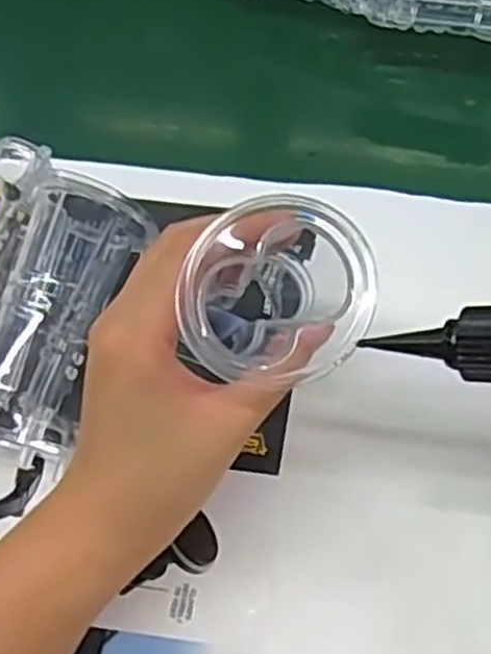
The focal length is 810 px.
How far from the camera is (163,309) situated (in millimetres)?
286

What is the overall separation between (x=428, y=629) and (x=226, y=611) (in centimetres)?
8.9

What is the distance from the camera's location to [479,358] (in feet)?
0.842

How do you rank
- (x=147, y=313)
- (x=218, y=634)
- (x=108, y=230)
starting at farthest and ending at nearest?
(x=108, y=230) → (x=218, y=634) → (x=147, y=313)

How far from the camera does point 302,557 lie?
0.367 m

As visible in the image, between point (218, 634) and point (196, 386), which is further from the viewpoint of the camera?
point (218, 634)

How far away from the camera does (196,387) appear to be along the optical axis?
0.980 feet

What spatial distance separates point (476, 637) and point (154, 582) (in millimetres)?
144

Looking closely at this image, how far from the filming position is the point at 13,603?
0.297 metres

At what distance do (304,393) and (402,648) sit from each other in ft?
0.405

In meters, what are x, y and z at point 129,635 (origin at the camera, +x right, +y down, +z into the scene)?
(-0.050, 0.135, 0.361)

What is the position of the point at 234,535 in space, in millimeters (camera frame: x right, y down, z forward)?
(-5, 96, 375)

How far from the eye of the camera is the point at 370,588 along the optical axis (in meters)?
0.359

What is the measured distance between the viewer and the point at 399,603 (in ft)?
1.167

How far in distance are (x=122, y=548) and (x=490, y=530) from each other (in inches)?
6.66

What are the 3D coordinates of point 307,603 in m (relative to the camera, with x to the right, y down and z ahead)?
(0.028, 0.123, 0.360)

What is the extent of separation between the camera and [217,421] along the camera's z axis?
0.302 m

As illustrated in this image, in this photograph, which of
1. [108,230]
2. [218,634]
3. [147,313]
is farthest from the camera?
[108,230]

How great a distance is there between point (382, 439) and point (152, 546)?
0.419 feet

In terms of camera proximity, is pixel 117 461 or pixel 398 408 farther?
pixel 398 408

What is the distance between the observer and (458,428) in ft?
1.258

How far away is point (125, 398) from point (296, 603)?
13.6cm

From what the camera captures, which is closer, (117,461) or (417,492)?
(117,461)
